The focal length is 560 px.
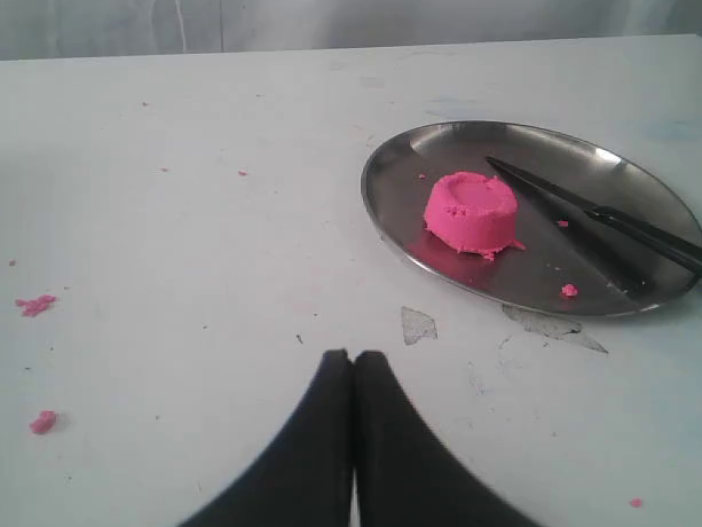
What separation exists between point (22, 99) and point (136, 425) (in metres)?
0.41

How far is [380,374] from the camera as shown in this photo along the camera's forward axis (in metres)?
0.10

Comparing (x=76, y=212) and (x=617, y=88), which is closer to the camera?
(x=76, y=212)

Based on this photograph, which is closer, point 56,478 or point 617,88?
point 56,478

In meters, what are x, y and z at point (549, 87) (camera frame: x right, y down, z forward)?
(0.234, -0.208, 0.665)

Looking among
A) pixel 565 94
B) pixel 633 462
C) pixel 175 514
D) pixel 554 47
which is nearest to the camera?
pixel 175 514

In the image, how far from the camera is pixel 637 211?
0.44 metres

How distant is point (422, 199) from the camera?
0.43 meters

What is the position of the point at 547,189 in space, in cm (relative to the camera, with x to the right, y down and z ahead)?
(15.7, -5.9, 45.1)

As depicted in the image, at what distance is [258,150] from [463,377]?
279 millimetres

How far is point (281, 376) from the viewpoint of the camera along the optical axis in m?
0.31

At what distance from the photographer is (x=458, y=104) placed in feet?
1.98

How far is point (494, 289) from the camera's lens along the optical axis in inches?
14.75

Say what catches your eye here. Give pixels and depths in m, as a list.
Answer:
- pink dough (472, 212): 0.378 m

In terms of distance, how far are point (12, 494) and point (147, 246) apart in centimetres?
17.3

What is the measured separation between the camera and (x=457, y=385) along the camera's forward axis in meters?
0.32

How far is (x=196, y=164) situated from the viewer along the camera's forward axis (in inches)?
18.51

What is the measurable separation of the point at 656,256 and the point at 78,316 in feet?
1.26
